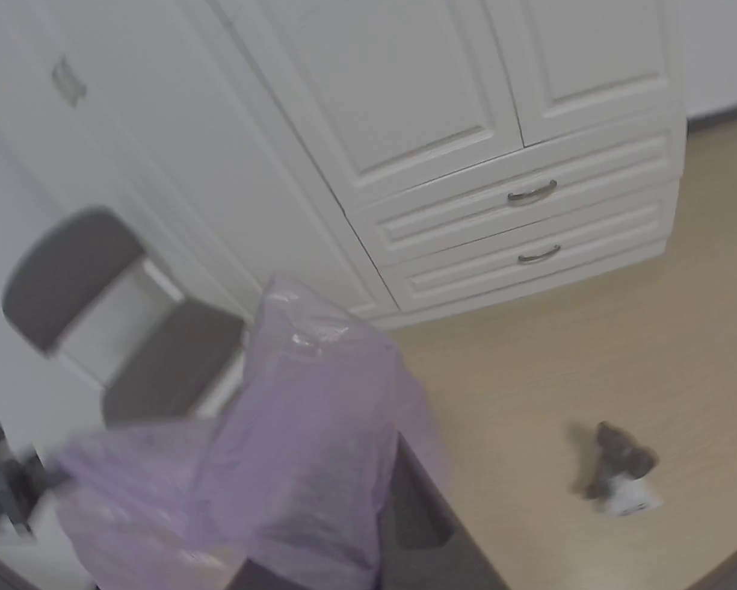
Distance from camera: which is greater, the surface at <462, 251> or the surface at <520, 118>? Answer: surface at <462, 251>
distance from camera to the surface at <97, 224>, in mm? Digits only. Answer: 599
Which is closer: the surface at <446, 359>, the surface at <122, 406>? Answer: surface at <122, 406>
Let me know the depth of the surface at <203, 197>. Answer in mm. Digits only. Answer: 652
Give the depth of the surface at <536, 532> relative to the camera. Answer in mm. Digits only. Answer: 480
